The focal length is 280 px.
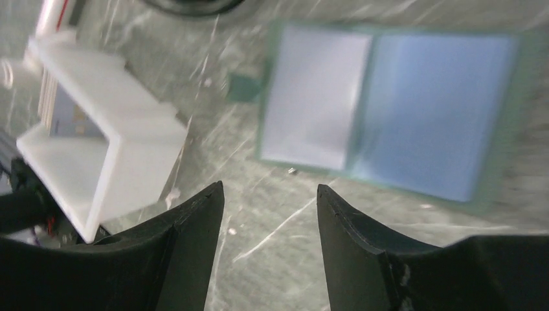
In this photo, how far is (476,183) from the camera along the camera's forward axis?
6.72 inches

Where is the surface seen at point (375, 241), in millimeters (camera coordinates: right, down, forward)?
(25, 23, 73)

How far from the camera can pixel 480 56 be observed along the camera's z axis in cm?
15.8

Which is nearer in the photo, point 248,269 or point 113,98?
point 113,98

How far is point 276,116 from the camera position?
0.192m

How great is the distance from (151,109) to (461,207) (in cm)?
26.5

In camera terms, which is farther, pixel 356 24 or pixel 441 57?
pixel 356 24

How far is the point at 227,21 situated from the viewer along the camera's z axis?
9.20 inches

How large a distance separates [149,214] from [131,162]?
0.128 meters

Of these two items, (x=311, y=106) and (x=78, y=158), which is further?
(x=78, y=158)

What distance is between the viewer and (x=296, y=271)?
0.246 metres

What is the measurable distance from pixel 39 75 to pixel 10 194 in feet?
0.627

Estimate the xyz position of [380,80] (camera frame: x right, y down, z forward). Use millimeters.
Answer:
(65, -47, 180)

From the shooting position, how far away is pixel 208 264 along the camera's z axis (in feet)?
0.381

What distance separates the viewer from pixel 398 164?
0.182 m

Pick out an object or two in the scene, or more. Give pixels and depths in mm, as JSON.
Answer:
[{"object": "card holder", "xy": [388, 110], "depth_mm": 179}]

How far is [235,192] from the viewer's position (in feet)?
0.863

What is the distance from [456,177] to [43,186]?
0.545m
